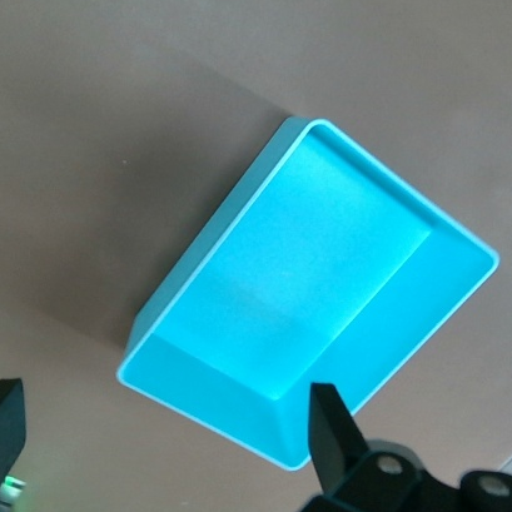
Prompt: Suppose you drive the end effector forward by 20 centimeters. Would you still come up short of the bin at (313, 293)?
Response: yes

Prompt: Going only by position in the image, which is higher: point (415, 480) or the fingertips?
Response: the fingertips

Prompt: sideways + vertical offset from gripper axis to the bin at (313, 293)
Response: 14.5 centimeters right, then 7.7 centimeters down

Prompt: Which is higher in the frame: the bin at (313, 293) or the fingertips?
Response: the bin at (313, 293)

